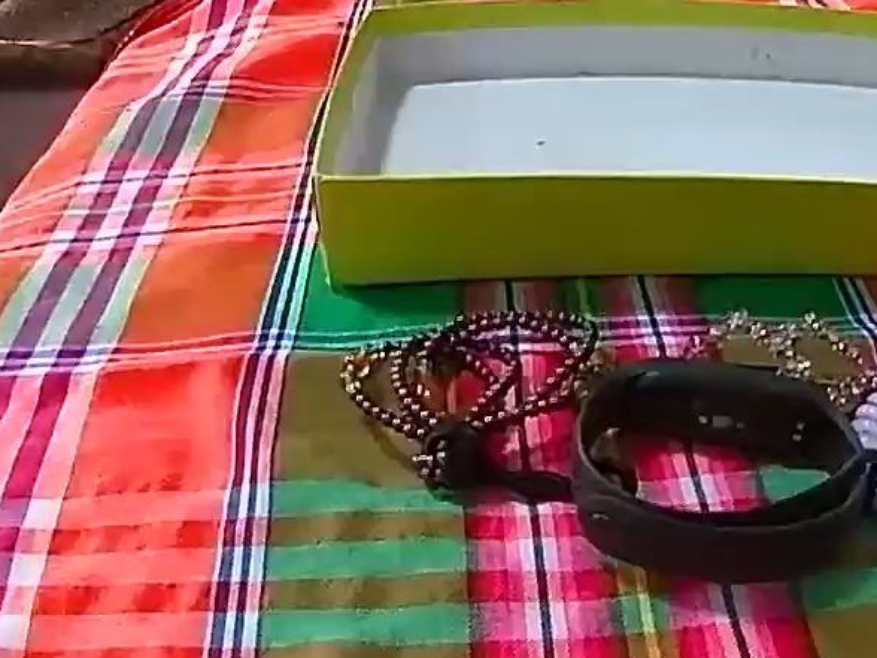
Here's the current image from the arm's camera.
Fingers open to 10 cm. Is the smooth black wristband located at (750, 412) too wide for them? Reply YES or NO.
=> NO
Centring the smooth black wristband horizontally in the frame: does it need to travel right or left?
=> Left
